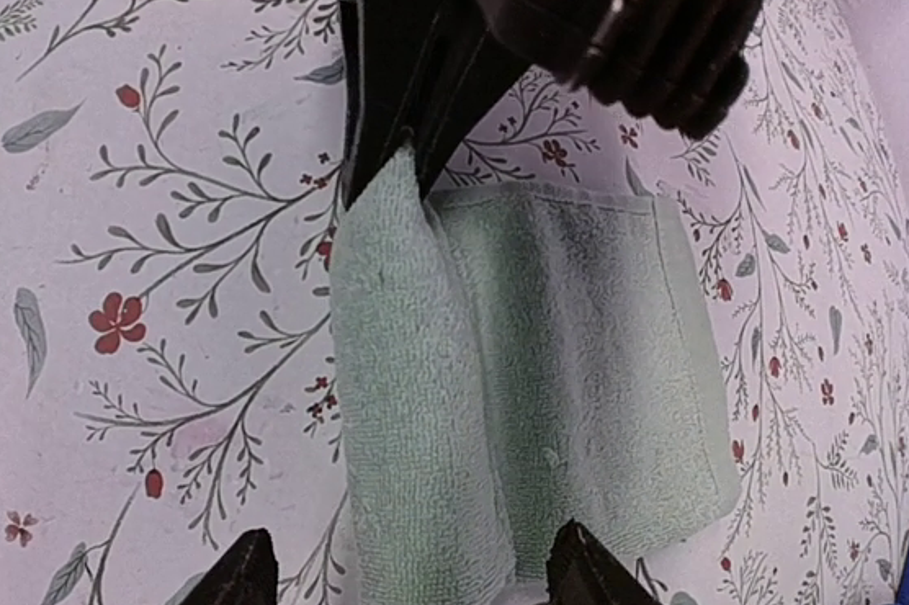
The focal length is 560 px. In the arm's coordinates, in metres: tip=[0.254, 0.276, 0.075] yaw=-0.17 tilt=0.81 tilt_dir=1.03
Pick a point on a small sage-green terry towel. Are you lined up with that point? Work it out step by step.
Small sage-green terry towel: at (532, 383)
Going straight down, the gripper lands at: (359, 526)
Gap right in the image ≈ 0.059 m
Gap up in the image ≈ 0.037 m
Image right, in the arm's axes = (cos(yaw), sin(yaw)) = (cos(-0.17), sin(-0.17)) = (0.986, -0.169)
Image up, in the arm's axes = (-sin(yaw), cos(yaw)) = (0.169, 0.986)
Move = gap right * image right + gap up * image up = 0.059 * (0.986, -0.169) + 0.037 * (0.169, 0.986) = (0.064, 0.027) m
Target = tip + move = (0.254, 0.276) + (0.064, 0.027) = (0.318, 0.303) m
Distance to move = sqrt(0.064^2 + 0.027^2) = 0.069 m
Lined up (within 0.02 m)? 0.069 >= 0.02, so no
